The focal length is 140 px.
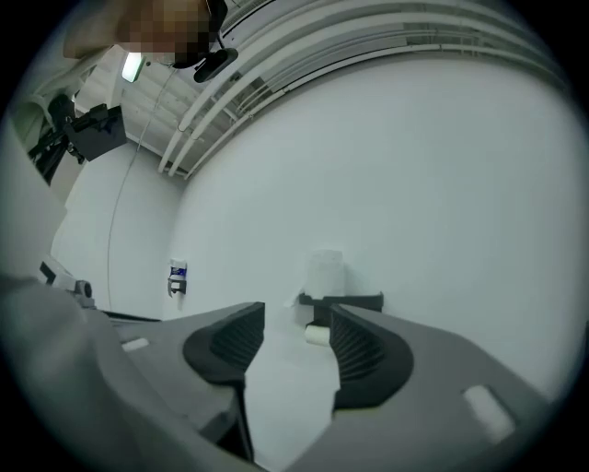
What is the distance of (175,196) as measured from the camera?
5.469ft

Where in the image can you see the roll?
[325, 270]

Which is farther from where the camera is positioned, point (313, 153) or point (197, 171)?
point (197, 171)

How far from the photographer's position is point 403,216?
281 mm

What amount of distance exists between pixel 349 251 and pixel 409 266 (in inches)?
5.61

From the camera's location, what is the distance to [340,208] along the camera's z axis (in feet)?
1.223

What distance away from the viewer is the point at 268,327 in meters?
0.380

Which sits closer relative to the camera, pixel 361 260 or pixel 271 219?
pixel 361 260

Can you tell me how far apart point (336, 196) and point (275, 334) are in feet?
1.458

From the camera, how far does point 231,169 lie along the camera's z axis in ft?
2.851

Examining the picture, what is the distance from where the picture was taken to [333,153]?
440mm

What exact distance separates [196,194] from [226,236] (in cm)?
96.1

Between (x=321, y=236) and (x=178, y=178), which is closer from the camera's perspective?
(x=321, y=236)

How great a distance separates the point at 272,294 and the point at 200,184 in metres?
1.436

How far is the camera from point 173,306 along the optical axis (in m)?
0.871

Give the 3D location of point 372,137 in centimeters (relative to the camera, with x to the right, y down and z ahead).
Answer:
(25.6, -32.5, 37.4)

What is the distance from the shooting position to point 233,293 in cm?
50.5

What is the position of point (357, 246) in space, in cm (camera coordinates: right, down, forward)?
(15.2, 2.7, 32.2)
